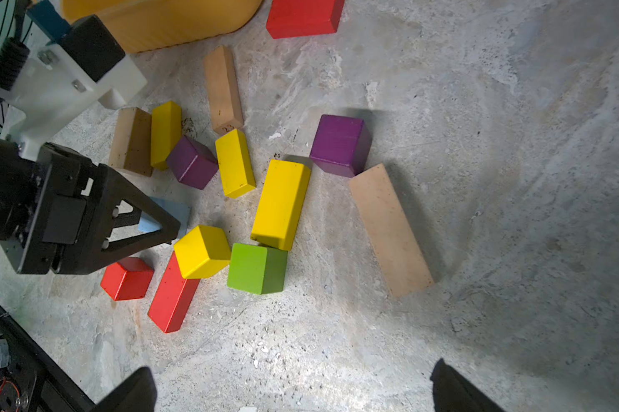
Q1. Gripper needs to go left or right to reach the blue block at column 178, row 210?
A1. With respect to the fingers, the blue block at column 178, row 210 is located on the left.

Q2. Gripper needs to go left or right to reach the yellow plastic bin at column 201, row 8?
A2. With respect to the fingers, the yellow plastic bin at column 201, row 8 is located on the left.

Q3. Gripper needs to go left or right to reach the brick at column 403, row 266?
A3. With respect to the fingers, the brick at column 403, row 266 is located on the right.

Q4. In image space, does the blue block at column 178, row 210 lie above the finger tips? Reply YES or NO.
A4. YES.

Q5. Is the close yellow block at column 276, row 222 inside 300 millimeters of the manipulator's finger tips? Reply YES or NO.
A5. YES

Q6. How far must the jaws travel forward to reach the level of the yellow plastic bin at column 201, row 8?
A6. The yellow plastic bin at column 201, row 8 lies ahead of the gripper tips, along the gripper axis, by 230 millimeters.

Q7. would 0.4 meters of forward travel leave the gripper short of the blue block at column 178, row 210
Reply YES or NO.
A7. NO

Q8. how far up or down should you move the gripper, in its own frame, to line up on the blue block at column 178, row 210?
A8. For the arm to point straight at the blue block at column 178, row 210, its up/down shift in the tool frame is 22 millimeters down.

